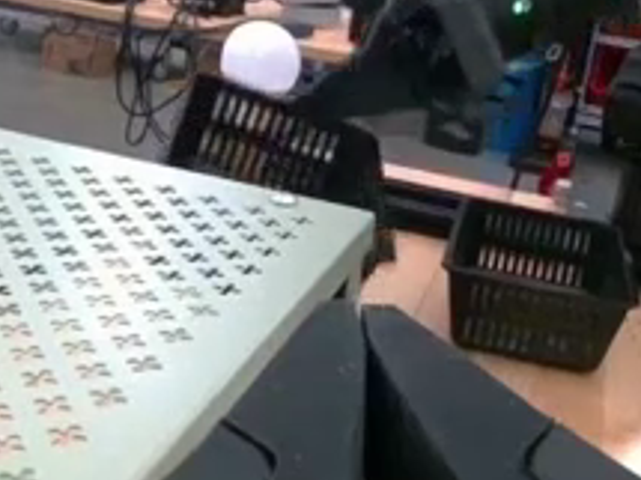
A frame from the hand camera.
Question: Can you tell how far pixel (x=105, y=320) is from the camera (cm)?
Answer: 22.9

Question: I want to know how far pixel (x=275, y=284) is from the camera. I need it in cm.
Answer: 26.3

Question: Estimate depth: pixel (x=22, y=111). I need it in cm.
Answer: 367.1

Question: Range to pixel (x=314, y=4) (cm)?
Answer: 231.1

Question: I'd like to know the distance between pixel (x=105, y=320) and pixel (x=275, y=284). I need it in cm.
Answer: 5.2

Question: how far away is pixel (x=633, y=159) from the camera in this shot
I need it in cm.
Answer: 72.4

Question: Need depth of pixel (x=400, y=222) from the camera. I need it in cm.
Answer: 78.8

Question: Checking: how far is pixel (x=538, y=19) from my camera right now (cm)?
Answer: 53.7

